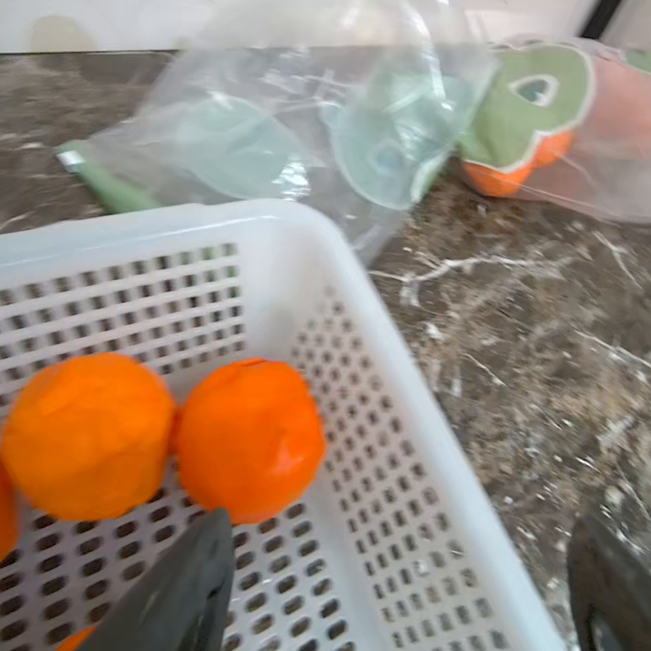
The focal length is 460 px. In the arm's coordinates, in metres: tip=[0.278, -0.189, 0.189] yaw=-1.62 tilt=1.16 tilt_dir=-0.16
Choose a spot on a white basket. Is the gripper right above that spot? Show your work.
White basket: at (381, 328)
Spot straight below the gripper: (305, 618)
Gap right in the image ≈ 0.013 m
Gap up in the image ≈ 0.099 m
Image right, in the arm's axes = (cos(yaw), sin(yaw)) = (cos(-1.62), sin(-1.62)) = (-0.049, -0.999)
Image up, in the arm's axes = (-sin(yaw), cos(yaw)) = (0.999, -0.049)
Move = gap right · image right + gap up · image up = 0.013 · (-0.049, -0.999) + 0.099 · (0.999, -0.049) = (0.098, -0.018) m
Target = tip + move = (0.278, -0.189) + (0.098, -0.018) = (0.376, -0.207) m
Length of the move = √(0.098² + (-0.018)²) = 0.100 m
Lined up (within 0.02 m)? 0.100 ≥ 0.02, so no
